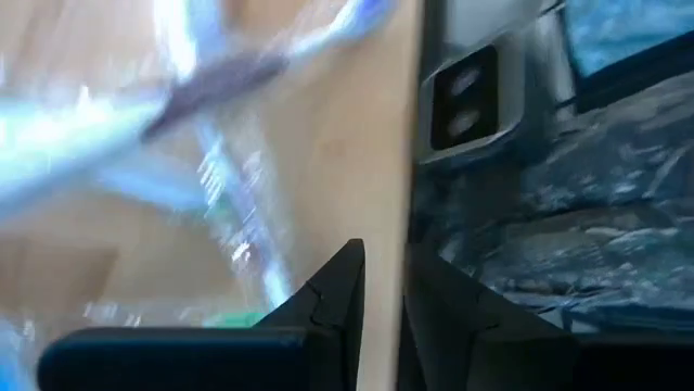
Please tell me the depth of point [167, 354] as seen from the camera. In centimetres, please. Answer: Around 3.4cm
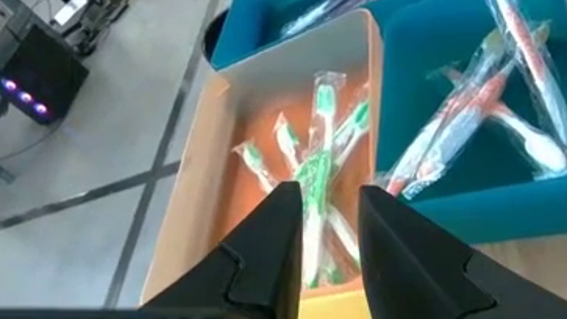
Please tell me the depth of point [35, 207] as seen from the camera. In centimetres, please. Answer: Around 285.5cm
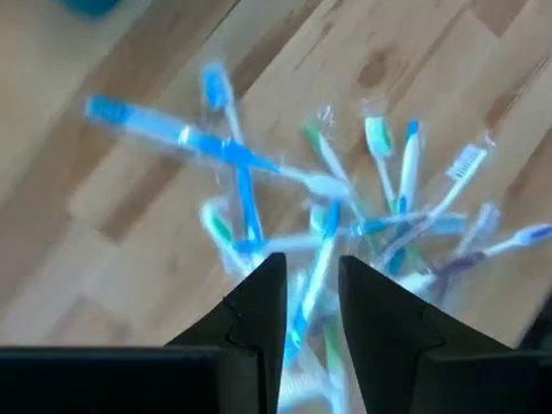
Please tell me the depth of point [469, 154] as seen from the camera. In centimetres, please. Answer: Around 31.0cm
